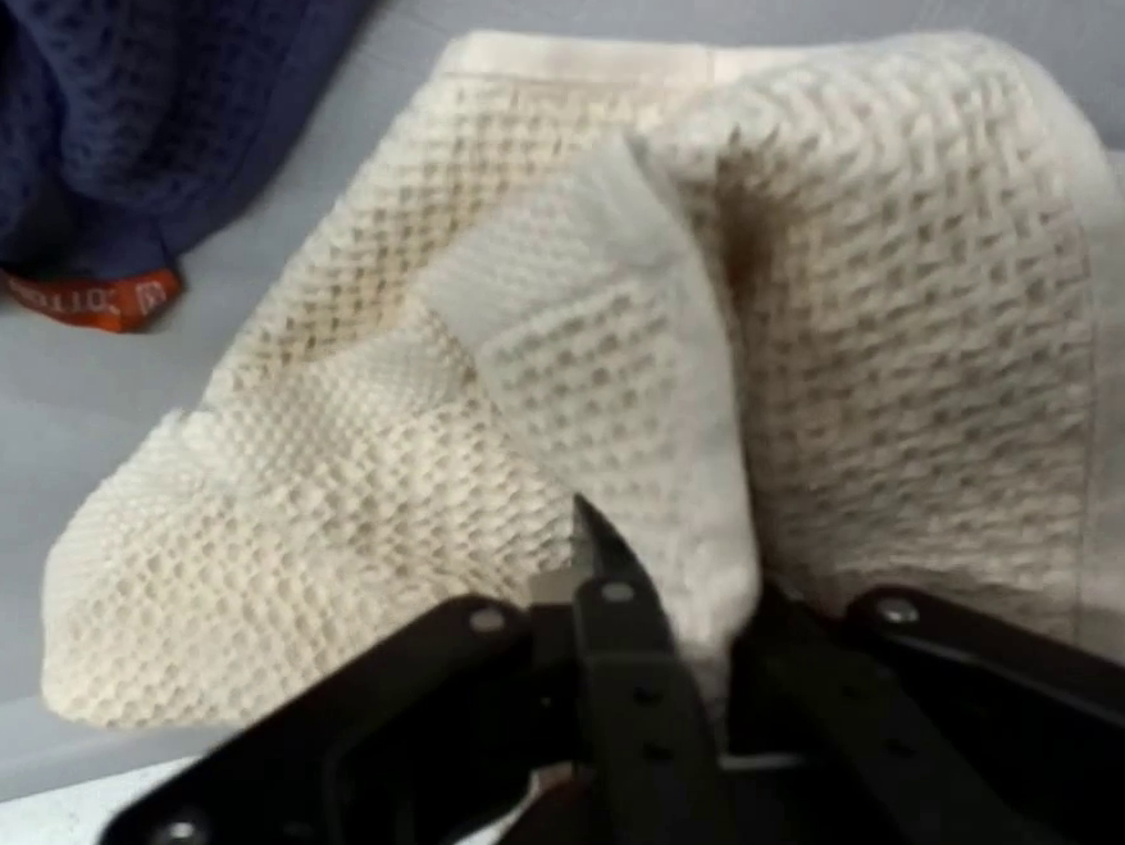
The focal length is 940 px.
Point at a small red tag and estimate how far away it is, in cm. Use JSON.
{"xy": [109, 305], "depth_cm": 18.7}
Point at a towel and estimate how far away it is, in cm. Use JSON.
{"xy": [770, 292], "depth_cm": 12.9}
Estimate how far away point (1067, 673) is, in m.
0.10
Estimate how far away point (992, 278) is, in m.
0.12
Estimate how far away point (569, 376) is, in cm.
13.0
